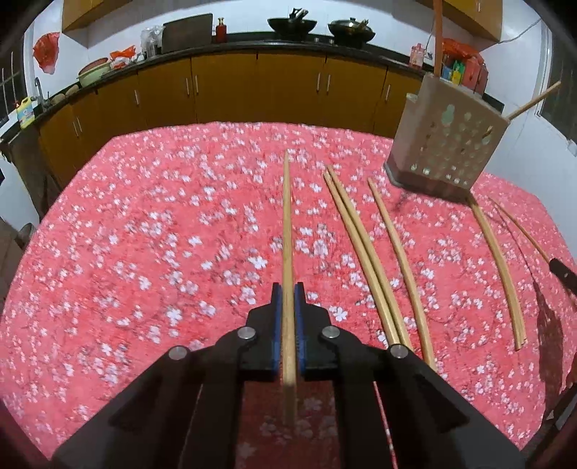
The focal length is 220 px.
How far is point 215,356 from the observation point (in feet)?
0.20

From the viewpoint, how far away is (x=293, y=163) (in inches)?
9.86

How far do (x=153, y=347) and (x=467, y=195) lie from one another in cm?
39.8

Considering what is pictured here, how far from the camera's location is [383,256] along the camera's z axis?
0.17 metres

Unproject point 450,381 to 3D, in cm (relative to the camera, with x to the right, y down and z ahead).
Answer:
(11.9, 10.7, 10.2)

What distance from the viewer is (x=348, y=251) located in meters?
0.17

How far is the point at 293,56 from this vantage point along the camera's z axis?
904 mm

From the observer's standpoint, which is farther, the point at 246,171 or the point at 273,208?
the point at 246,171

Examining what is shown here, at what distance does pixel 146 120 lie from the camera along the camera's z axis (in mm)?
1093

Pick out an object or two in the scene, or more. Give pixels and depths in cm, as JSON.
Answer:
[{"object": "wooden chopstick", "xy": [287, 224], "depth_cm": 16.5}, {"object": "perforated grey utensil holder", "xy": [445, 144], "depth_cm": 18.4}]

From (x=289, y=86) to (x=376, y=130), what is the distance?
63.5 centimetres

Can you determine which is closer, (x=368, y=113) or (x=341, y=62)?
(x=341, y=62)

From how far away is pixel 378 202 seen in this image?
213 mm

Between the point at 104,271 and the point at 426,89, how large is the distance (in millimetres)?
338

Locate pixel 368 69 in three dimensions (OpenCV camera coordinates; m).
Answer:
(0.462, -0.952, 0.946)

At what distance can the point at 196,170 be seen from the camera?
23.3 centimetres

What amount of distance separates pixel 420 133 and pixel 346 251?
0.15 metres

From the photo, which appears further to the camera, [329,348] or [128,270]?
[128,270]
